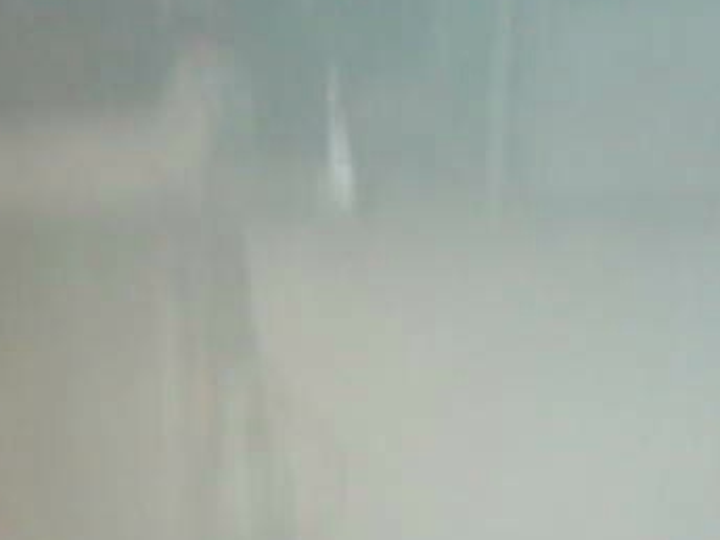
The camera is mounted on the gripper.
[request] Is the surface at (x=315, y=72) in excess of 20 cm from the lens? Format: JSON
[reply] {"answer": true}
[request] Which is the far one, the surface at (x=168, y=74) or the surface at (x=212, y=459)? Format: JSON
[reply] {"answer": "surface at (x=212, y=459)"}
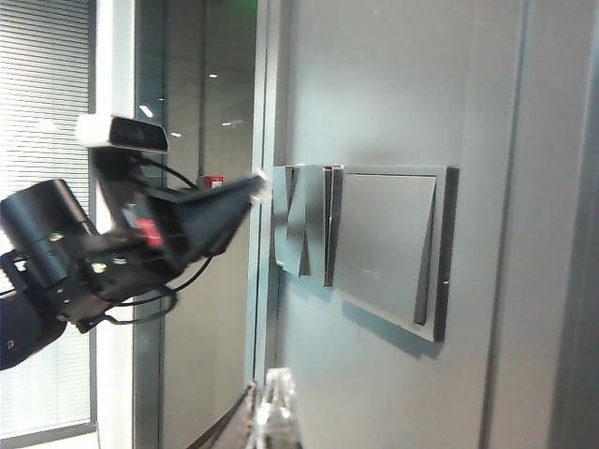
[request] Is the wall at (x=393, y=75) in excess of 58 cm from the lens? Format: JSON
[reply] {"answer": false}
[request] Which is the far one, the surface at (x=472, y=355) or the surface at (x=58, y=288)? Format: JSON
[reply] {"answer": "surface at (x=58, y=288)"}
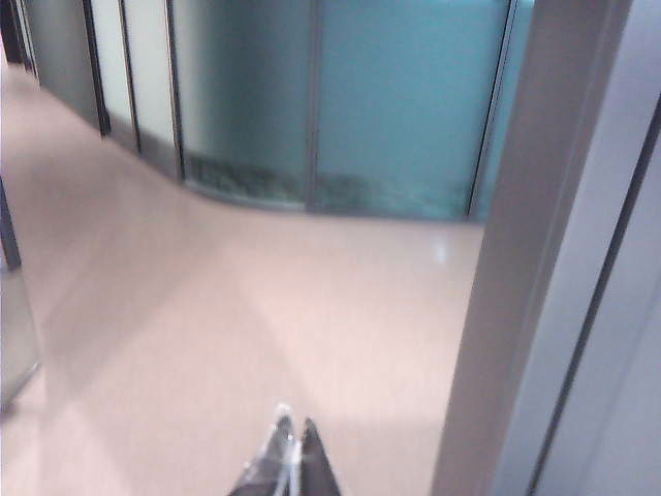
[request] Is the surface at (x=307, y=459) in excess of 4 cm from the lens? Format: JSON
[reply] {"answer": true}
